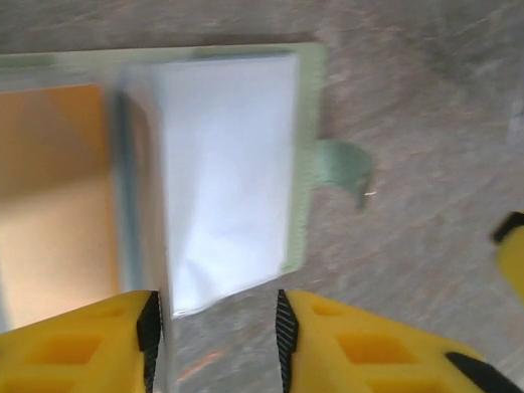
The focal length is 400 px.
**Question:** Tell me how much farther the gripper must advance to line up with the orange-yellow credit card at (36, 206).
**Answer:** Approx. 1.1 in

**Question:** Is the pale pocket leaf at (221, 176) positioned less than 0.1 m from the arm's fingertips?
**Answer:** Yes

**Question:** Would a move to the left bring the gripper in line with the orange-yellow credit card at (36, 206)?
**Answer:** Yes

